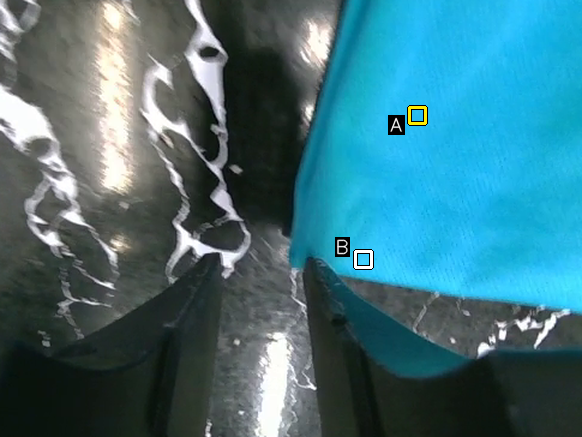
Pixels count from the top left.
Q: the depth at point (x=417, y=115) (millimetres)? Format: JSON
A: {"result_mm": 147}
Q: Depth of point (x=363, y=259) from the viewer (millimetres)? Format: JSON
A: {"result_mm": 168}
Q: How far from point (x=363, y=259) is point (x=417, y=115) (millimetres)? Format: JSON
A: {"result_mm": 53}
